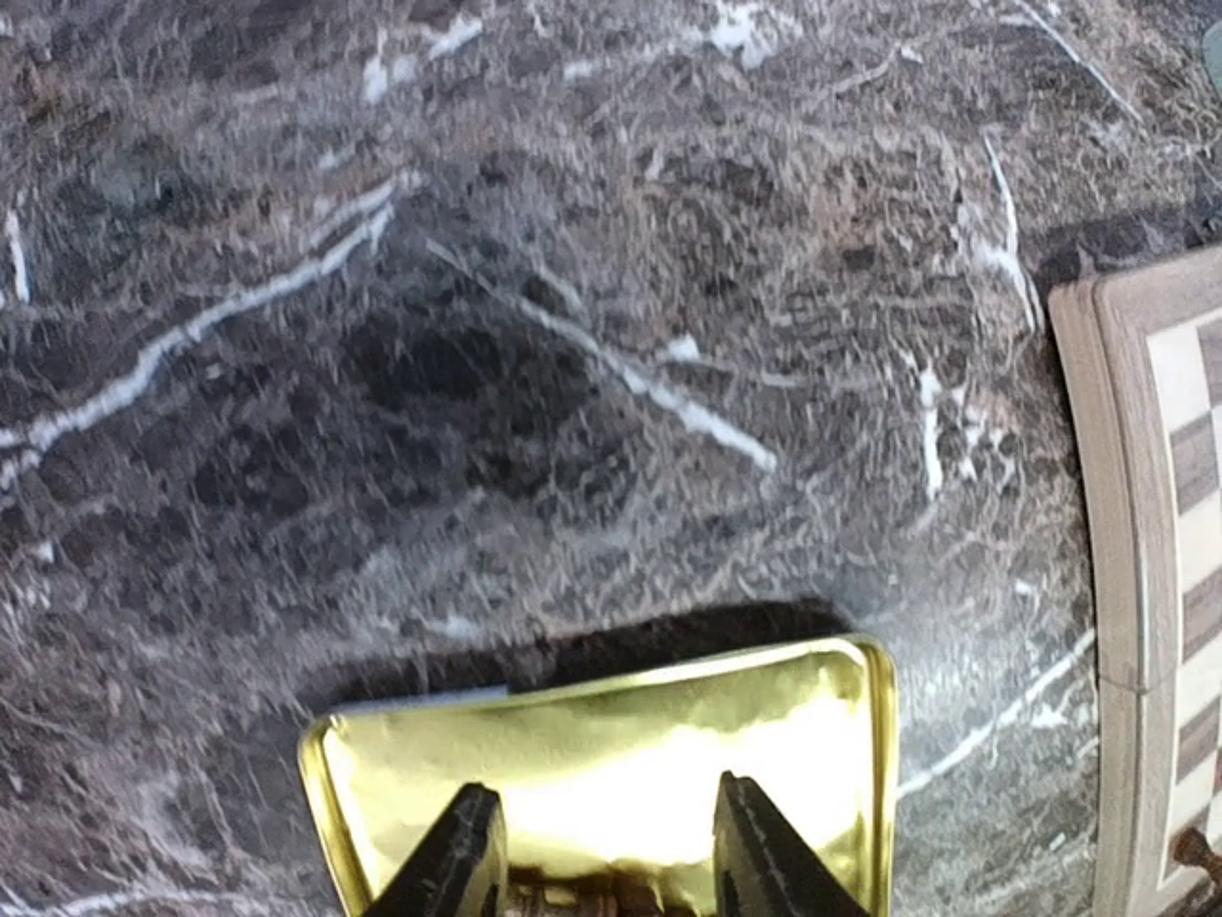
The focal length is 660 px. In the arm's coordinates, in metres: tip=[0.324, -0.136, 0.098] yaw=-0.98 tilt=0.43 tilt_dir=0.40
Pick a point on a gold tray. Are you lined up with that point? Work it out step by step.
Gold tray: pixel (604, 768)
Where the gripper would land: (581, 654)
Gap right in the image ≈ 0.006 m
Gap up in the image ≈ -0.036 m
Image right, in the arm's axes = (cos(yaw), sin(yaw)) = (cos(-0.98), sin(-0.98)) = (0.557, -0.830)
Image up, in the arm's axes = (-sin(yaw), cos(yaw)) = (0.830, 0.557)
Move = gap right * image right + gap up * image up = 0.006 * (0.557, -0.830) + (-0.036) * (0.830, 0.557) = (-0.027, -0.025) m
Target = tip + move = (0.324, -0.136) + (-0.027, -0.025) = (0.297, -0.161) m
Length of the move = sqrt((-0.027)^2 + (-0.025)^2) = 0.037 m
Lined up (within 0.02 m)? 0.037 >= 0.02, so no
